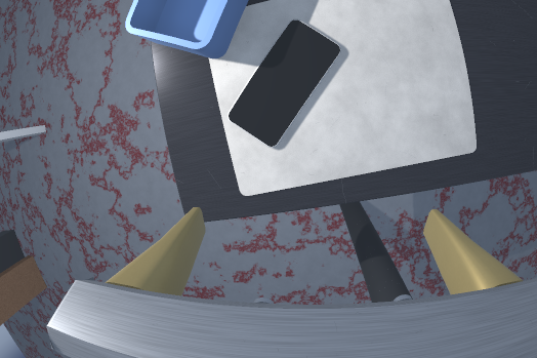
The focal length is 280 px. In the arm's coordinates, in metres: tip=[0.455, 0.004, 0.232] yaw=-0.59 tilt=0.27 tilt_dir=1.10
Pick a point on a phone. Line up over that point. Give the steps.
Phone: pixel (284, 82)
Where the gripper would land: (309, 148)
Offset right in the picture ≈ -0.033 m
Offset up in the picture ≈ 0.083 m
Picture right, in the arm's axes = (cos(yaw), sin(yaw)) = (cos(-0.59), sin(-0.59)) = (0.831, -0.556)
Picture up, in the arm's axes = (-sin(yaw), cos(yaw)) = (0.556, 0.831)
Move = offset right × picture right + offset up × picture up = -0.033 × (0.831, -0.556) + 0.083 × (0.556, 0.831) = (0.019, 0.087) m
Target = tip + move = (0.455, 0.004) + (0.019, 0.087) = (0.474, 0.091) m
Distance to move = √(0.019² + 0.087²) = 0.089 m
Lined up before the move (within 0.02 m)? 0.089 ≥ 0.02, so no
